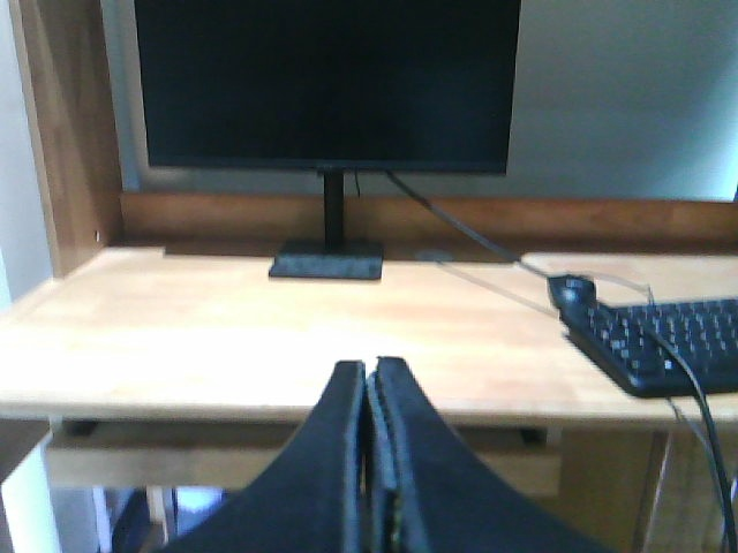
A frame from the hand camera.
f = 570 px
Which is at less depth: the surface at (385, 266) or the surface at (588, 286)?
the surface at (588, 286)
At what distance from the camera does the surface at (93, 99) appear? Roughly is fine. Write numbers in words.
ninety-two centimetres
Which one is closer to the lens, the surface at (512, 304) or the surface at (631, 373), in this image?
the surface at (631, 373)
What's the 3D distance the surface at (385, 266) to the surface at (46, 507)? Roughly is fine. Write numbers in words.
seventy-two centimetres
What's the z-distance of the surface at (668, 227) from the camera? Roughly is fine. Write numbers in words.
one hundred four centimetres
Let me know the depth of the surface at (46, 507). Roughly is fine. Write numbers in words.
ninety-nine centimetres
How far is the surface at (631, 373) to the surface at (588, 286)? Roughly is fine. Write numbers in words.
twenty-one centimetres
